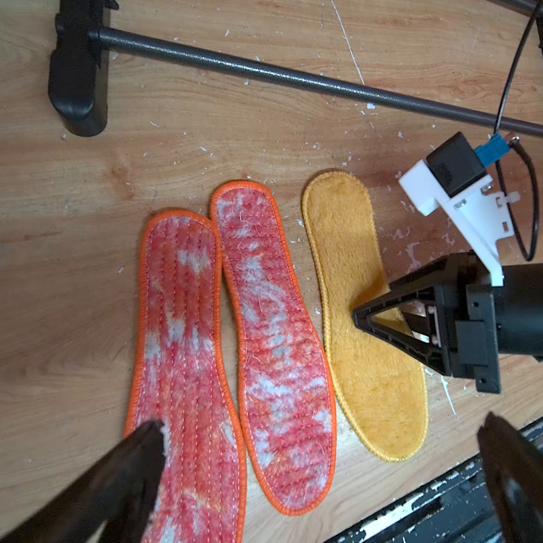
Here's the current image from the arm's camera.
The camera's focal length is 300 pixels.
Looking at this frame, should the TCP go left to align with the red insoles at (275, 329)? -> Yes
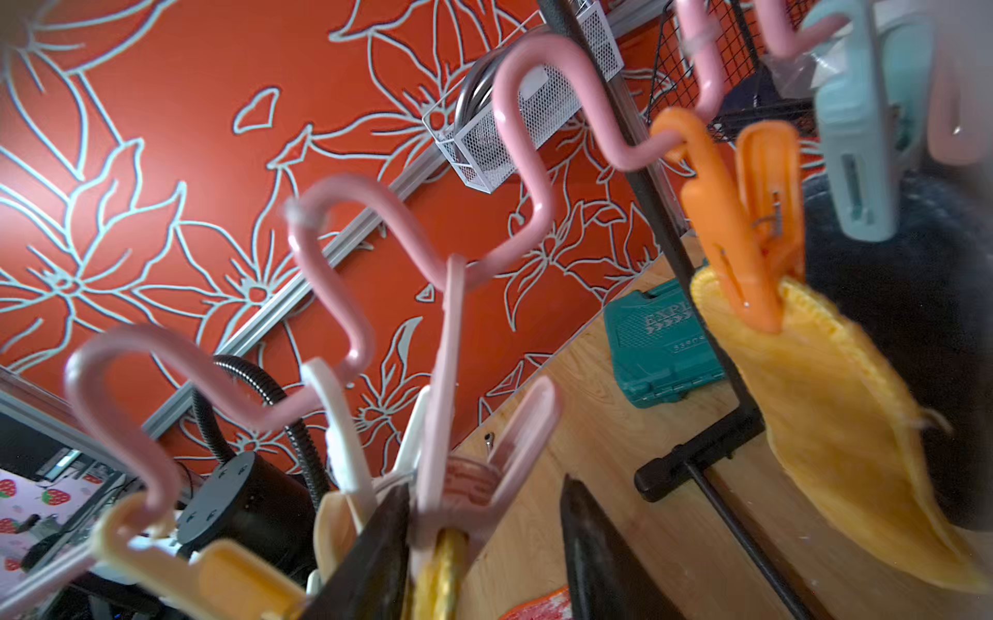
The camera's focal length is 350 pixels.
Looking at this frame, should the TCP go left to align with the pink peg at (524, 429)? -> No
